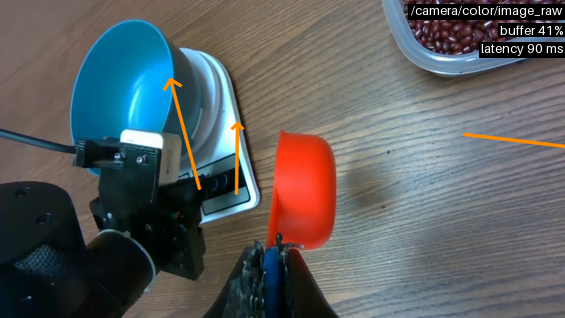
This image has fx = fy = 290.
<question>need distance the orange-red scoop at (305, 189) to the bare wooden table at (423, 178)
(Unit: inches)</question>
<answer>6.7 inches</answer>
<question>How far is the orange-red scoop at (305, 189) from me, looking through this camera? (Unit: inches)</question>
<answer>5.0 inches</answer>
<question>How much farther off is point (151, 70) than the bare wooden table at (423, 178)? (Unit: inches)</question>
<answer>4.0 inches</answer>
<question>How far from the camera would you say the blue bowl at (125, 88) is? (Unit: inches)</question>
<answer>14.2 inches</answer>
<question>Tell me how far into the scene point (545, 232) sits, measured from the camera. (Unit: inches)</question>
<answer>8.3 inches</answer>
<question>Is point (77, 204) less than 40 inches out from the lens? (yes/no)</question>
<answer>Yes</answer>
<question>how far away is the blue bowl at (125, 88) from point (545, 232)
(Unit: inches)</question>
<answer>17.5 inches</answer>
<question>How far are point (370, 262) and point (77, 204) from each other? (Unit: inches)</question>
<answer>18.9 inches</answer>
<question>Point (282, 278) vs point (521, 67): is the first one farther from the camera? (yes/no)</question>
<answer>No</answer>
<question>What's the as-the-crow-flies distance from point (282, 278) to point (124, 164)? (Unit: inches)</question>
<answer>7.3 inches</answer>
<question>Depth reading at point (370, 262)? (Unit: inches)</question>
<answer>10.4 inches</answer>
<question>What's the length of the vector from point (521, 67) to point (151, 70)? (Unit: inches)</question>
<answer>14.8 inches</answer>
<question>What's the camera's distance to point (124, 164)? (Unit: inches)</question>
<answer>8.4 inches</answer>
